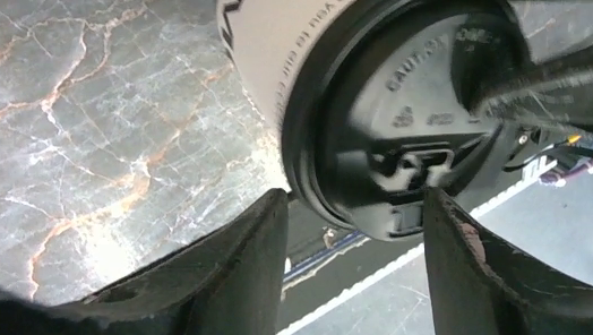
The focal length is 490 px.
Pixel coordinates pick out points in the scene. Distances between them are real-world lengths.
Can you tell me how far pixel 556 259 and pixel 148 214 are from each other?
500 mm

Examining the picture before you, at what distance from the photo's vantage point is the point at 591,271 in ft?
2.128

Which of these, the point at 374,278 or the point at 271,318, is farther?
the point at 374,278

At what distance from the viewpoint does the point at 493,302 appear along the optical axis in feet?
0.219

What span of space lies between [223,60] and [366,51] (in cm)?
12.3

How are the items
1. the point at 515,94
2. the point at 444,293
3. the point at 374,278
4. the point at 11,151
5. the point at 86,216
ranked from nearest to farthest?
the point at 444,293
the point at 515,94
the point at 11,151
the point at 86,216
the point at 374,278

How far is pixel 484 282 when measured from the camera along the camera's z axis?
76mm

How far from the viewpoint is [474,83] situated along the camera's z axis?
142 millimetres

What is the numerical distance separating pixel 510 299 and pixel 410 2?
8.4cm

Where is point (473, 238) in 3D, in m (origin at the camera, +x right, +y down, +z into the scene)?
(0.036, 0.015, 0.097)

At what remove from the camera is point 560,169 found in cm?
44.4

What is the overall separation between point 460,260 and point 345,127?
5.2 cm

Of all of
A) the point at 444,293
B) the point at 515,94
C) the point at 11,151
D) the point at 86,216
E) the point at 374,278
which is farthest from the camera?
the point at 374,278

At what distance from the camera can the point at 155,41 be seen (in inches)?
8.46

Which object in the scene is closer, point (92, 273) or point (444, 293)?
point (444, 293)

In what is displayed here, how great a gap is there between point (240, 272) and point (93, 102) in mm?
156

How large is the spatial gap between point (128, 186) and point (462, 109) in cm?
17.0

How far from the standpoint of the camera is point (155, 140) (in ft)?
0.795

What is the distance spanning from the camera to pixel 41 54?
19.9 centimetres

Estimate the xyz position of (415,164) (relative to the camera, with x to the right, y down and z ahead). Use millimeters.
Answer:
(37, -1, 147)

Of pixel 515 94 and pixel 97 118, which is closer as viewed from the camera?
pixel 515 94

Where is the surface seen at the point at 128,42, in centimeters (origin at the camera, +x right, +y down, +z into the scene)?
(-6.9, -5.2, 21.0)

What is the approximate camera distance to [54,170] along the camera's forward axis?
0.750 feet
